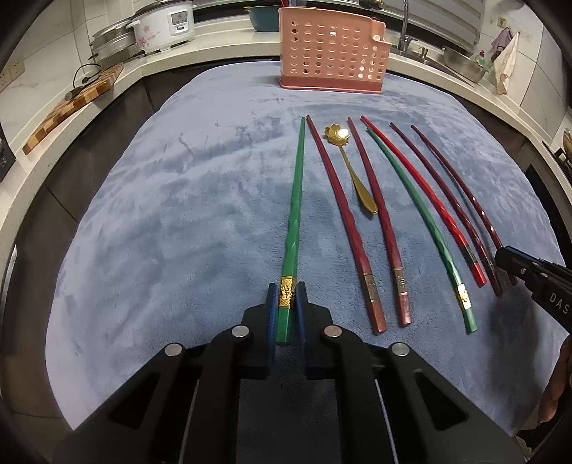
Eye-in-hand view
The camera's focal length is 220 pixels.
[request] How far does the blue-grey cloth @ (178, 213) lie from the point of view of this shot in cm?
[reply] Approximately 15.6cm.
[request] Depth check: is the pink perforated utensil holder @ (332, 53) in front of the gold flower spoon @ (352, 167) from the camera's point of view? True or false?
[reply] False.
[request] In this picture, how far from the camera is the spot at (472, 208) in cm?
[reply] Approximately 17.0cm.
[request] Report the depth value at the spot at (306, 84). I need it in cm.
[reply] Approximately 29.9cm.
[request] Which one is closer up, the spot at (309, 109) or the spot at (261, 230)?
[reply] The spot at (261, 230).
